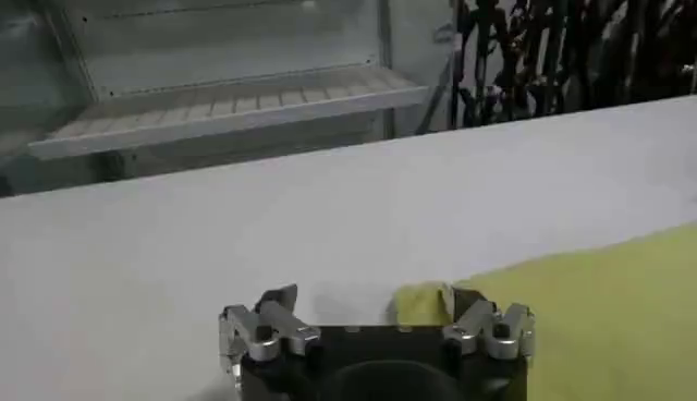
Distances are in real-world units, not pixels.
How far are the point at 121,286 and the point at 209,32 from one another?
3.300 feet

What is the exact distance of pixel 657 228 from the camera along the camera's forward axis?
10.58 inches

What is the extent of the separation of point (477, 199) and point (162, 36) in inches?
42.22

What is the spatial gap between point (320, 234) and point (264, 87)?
850 mm

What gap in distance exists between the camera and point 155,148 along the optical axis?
1.13 m

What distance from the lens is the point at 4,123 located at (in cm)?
72.0

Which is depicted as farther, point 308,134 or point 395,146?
point 308,134

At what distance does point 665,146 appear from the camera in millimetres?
382

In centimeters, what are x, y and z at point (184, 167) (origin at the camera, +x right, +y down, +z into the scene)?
(-54.2, -12.4, 117.7)

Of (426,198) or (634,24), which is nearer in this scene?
(426,198)

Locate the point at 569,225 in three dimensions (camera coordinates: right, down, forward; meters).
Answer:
(0.172, 0.016, 0.279)

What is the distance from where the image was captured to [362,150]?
430 mm

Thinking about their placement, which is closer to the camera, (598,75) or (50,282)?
(50,282)

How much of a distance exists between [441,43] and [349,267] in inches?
42.99

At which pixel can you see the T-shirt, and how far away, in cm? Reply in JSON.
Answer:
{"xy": [610, 315], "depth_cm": 20.6}

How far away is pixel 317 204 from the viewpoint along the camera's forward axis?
1.096ft

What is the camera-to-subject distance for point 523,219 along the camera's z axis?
11.45 inches

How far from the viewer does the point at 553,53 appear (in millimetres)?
1100
